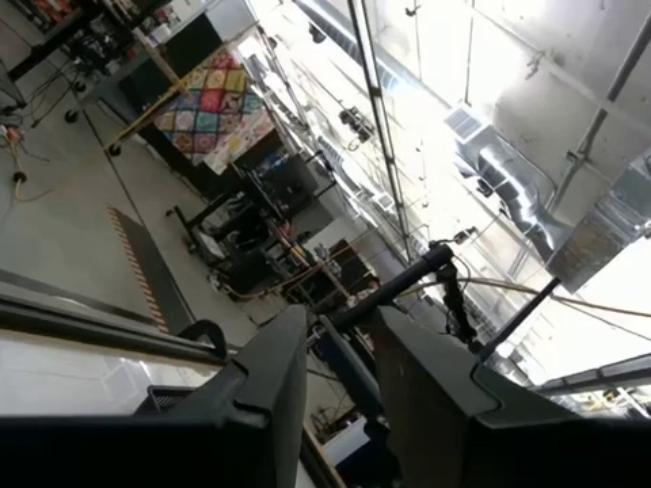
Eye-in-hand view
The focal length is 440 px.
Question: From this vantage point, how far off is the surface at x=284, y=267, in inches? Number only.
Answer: 196.2

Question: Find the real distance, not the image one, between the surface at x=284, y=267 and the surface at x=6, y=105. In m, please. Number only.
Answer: 2.990

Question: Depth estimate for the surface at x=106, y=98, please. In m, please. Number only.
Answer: 4.171

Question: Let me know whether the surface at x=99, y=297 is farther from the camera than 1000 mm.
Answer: yep

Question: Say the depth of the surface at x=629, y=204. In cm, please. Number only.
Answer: 256.4

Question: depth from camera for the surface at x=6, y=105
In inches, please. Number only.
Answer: 110.2

